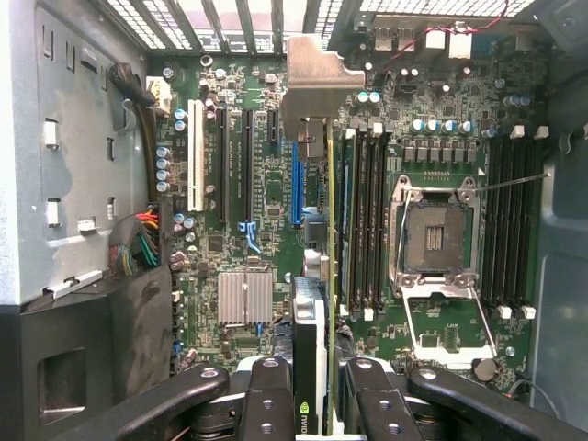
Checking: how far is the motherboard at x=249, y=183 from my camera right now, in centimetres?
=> about 29.6 centimetres
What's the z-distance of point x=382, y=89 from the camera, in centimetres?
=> about 29.3 centimetres
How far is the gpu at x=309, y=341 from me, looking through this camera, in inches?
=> about 5.1 inches
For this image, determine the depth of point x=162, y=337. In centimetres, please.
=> about 25.9 centimetres
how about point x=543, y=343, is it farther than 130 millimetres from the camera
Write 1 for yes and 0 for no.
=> 1
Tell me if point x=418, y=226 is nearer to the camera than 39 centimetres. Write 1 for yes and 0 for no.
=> 1
